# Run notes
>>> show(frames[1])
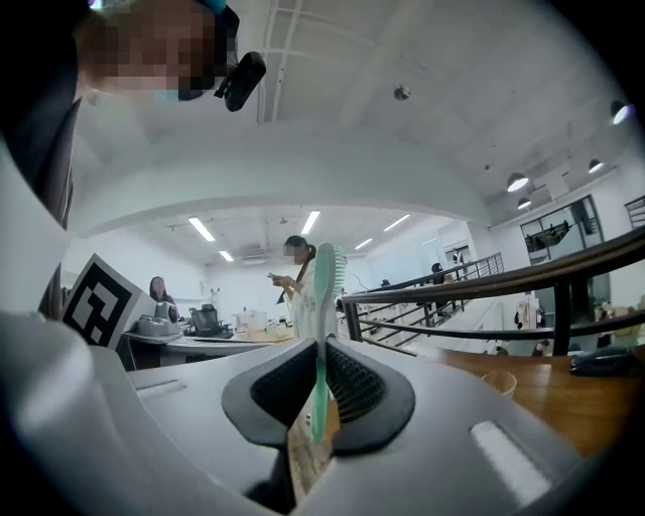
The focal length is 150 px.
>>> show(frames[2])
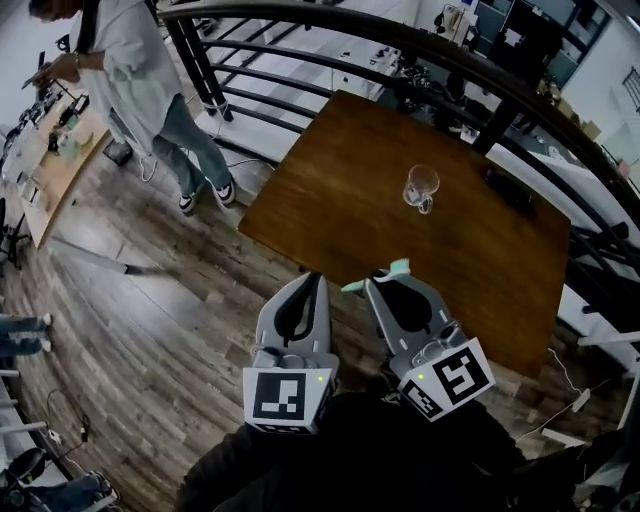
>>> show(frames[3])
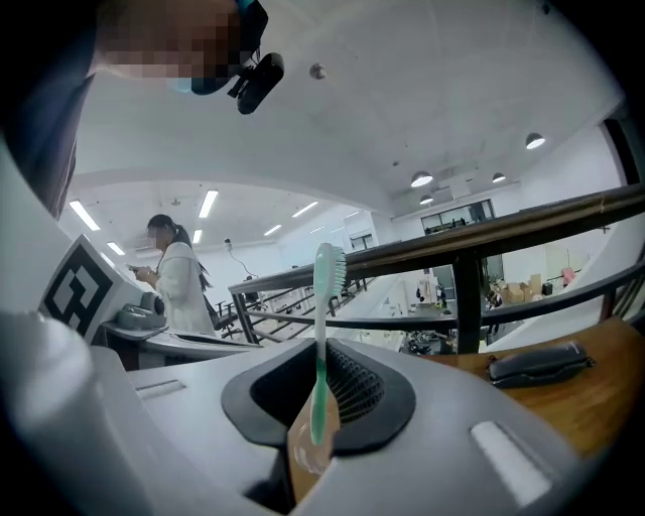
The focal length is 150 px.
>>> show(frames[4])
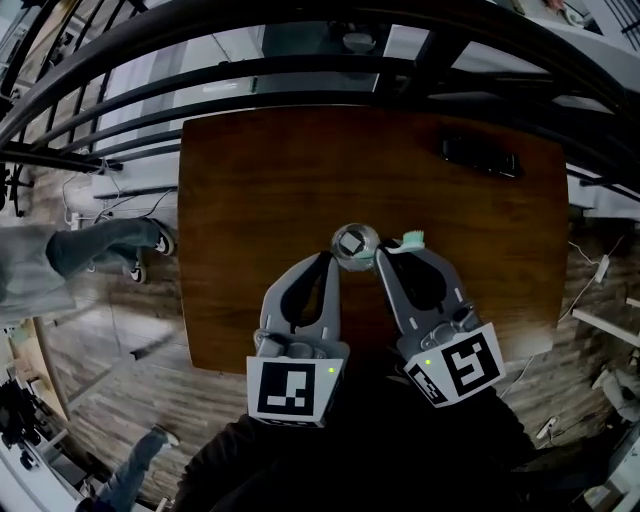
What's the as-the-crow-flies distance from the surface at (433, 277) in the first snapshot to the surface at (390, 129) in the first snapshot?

about 2.66 metres

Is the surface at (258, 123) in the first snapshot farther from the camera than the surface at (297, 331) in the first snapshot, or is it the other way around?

the surface at (258, 123) in the first snapshot

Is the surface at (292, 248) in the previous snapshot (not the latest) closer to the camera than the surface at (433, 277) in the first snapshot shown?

no

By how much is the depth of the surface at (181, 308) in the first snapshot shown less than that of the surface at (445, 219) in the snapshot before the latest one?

1.19 metres

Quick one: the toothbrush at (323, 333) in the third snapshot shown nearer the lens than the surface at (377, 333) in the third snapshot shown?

yes

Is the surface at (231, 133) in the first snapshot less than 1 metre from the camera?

no

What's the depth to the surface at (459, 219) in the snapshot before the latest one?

about 4.51 metres

